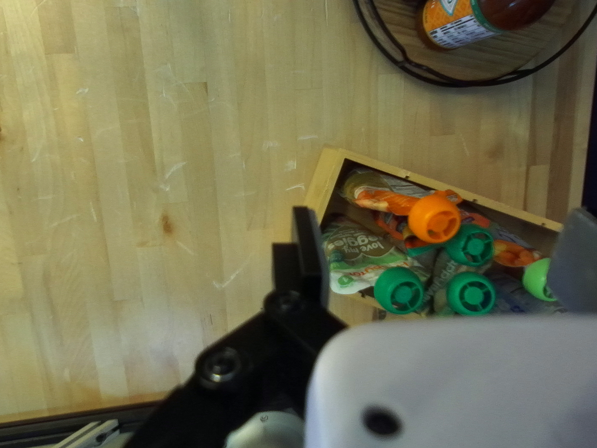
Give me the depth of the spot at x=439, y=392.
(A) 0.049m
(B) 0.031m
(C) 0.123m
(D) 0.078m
D
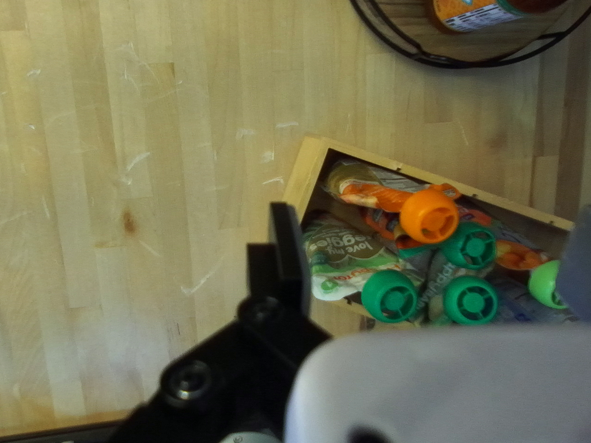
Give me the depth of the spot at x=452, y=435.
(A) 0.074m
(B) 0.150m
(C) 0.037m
A
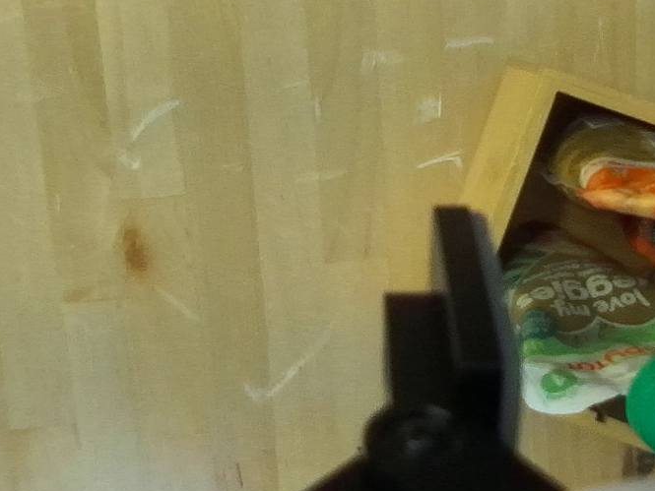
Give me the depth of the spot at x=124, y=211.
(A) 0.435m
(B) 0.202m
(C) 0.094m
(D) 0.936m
A
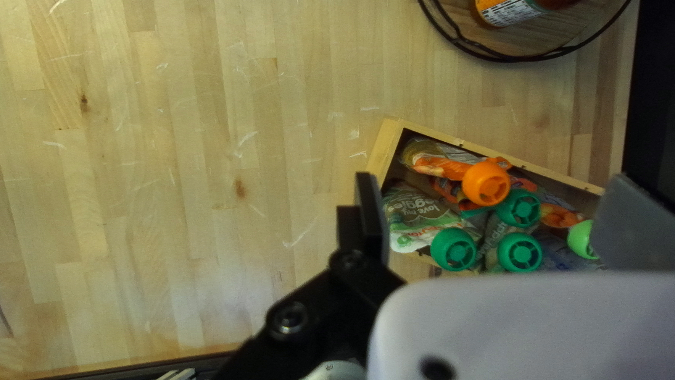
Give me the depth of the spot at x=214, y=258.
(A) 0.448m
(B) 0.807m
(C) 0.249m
A
